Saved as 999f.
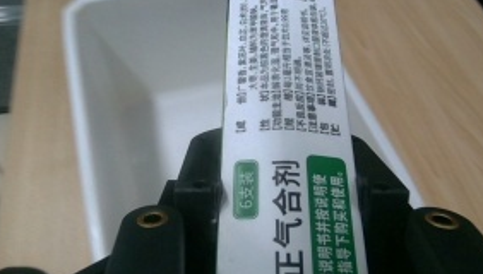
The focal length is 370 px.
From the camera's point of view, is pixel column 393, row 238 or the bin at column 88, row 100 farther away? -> the bin at column 88, row 100
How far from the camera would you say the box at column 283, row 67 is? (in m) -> about 0.092 m
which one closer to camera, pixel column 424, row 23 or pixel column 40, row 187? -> pixel column 40, row 187
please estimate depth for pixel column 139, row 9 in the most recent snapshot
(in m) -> about 0.308 m
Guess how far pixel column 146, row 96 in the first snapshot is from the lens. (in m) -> about 0.379 m
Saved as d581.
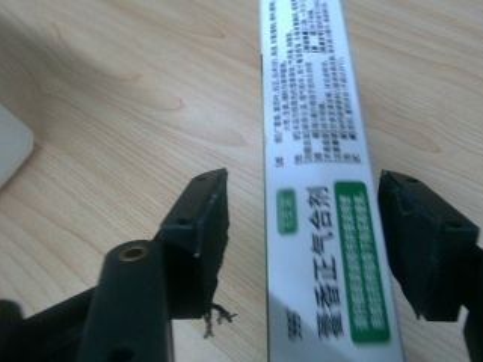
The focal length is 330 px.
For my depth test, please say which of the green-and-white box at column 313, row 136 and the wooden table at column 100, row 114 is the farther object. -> the wooden table
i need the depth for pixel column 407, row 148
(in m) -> about 0.180 m
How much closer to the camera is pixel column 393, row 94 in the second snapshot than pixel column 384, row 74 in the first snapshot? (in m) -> 0.240 m
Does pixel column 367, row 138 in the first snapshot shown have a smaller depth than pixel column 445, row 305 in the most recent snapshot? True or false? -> false
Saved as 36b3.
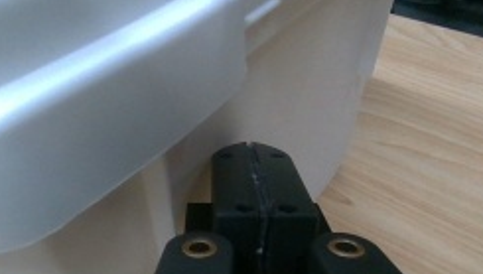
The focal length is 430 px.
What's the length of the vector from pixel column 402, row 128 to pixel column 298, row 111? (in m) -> about 0.120 m
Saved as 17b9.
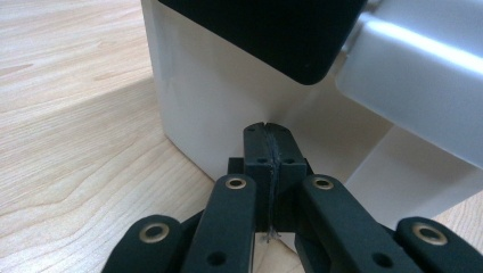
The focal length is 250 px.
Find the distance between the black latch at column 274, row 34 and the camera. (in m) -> about 0.071 m
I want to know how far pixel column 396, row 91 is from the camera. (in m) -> about 0.060 m
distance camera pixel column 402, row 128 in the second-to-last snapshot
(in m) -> about 0.245 m
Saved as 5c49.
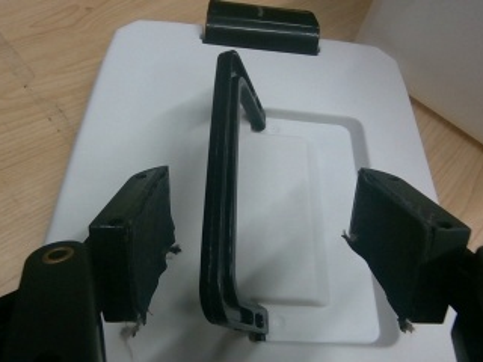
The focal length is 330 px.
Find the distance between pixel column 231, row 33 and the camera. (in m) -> about 0.196 m
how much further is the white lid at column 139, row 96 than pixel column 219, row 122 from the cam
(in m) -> about 0.061 m
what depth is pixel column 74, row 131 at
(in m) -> about 0.183 m
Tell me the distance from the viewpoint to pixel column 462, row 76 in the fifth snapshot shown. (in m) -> about 0.194 m
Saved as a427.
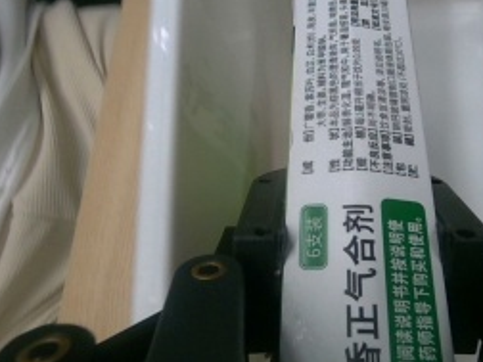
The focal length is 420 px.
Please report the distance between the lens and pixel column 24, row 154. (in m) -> about 0.288 m
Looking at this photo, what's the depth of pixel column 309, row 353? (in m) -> about 0.067 m
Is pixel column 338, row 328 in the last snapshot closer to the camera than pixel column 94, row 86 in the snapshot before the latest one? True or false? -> true
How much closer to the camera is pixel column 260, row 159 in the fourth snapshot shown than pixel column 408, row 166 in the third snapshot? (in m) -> 0.143 m
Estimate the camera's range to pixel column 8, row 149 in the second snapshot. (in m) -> about 0.193 m
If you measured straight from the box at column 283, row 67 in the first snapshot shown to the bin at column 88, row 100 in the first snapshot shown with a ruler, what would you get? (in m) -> about 0.205 m
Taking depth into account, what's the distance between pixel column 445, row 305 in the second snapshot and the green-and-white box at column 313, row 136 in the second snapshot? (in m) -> about 0.051 m
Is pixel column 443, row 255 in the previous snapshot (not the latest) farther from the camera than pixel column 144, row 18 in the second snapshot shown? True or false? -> false
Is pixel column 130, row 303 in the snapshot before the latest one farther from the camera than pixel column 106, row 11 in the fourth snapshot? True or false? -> false
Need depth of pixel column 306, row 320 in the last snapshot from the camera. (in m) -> about 0.069 m
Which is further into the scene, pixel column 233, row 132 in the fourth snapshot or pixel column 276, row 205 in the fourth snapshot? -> pixel column 233, row 132 in the fourth snapshot
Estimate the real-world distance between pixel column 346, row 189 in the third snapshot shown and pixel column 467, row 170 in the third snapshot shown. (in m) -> about 0.063 m
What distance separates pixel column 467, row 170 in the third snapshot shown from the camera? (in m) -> about 0.220 m
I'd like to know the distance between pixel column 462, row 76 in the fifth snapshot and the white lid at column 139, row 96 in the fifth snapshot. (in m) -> about 0.187 m
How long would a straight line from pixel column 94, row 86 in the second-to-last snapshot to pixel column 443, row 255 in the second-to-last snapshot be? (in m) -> about 0.176 m
